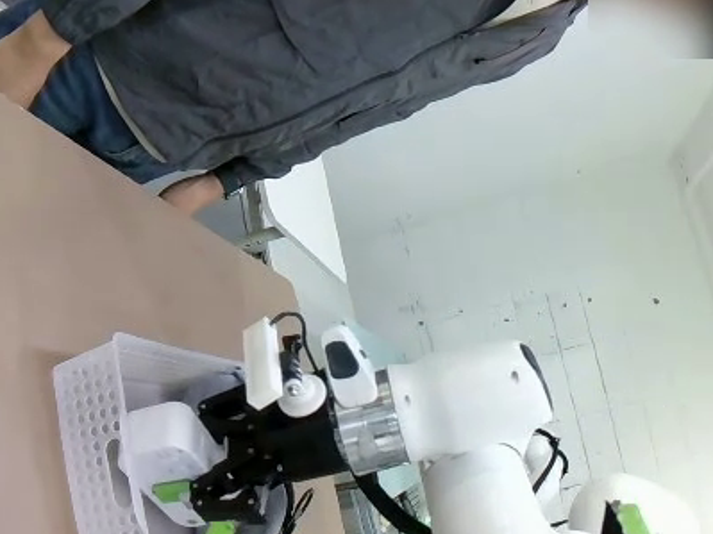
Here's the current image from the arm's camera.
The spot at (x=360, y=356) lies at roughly 0.52 metres from the camera.
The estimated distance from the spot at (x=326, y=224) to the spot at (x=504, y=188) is 2.25 metres.
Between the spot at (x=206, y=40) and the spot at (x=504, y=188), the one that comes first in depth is the spot at (x=206, y=40).
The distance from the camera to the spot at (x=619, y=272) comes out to 3.54 metres.
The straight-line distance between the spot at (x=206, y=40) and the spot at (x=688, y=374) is 3.44 metres.
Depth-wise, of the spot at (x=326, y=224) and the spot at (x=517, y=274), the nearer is the spot at (x=326, y=224).
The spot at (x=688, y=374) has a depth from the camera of 3.30 metres.
